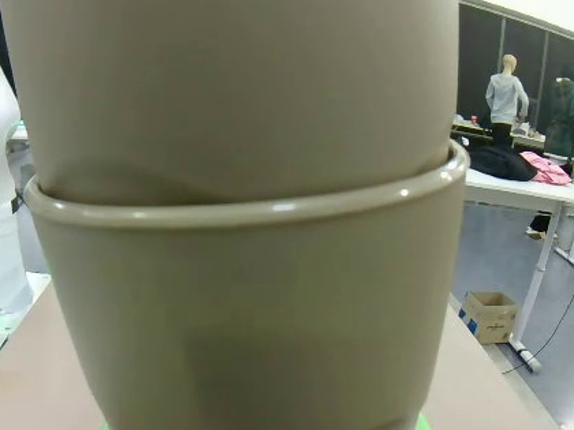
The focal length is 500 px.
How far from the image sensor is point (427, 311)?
0.077 m

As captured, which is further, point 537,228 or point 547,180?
point 537,228

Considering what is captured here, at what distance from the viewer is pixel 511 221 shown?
191.36 inches

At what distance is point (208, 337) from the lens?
0.066 metres

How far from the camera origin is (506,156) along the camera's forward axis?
1995 mm

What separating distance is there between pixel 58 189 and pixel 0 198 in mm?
822

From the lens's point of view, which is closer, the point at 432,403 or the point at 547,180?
the point at 432,403

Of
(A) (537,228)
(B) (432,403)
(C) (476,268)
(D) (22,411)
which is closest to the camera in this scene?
(D) (22,411)

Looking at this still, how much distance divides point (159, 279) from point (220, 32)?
32mm

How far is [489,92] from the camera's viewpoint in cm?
517.3

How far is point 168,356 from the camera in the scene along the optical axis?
0.223 ft

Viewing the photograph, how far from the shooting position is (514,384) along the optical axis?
78.94 inches

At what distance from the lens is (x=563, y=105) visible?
4169 mm

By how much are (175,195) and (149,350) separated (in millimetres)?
24

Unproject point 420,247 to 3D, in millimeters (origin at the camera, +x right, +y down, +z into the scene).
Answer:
(19, 4, 70)

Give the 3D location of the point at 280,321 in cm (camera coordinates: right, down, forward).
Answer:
(-0.1, 1.4, 6.5)

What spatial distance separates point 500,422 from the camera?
0.459 metres

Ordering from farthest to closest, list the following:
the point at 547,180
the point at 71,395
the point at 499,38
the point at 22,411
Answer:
the point at 499,38 → the point at 547,180 → the point at 71,395 → the point at 22,411

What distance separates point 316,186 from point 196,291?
0.068 ft

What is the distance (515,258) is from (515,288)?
2.253 feet

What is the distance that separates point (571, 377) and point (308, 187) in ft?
8.540

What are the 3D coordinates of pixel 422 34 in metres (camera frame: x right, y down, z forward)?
(0.018, -0.024, 0.061)

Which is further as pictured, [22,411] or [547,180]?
[547,180]
